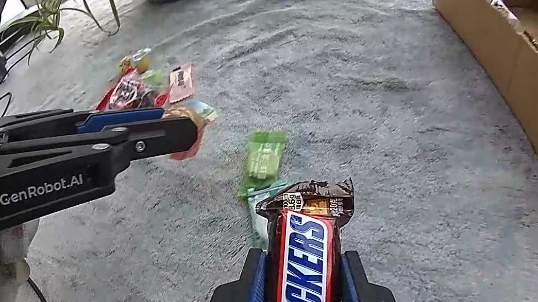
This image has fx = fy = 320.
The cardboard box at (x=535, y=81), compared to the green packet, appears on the right side in the image.
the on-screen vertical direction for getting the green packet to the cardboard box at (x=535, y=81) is up
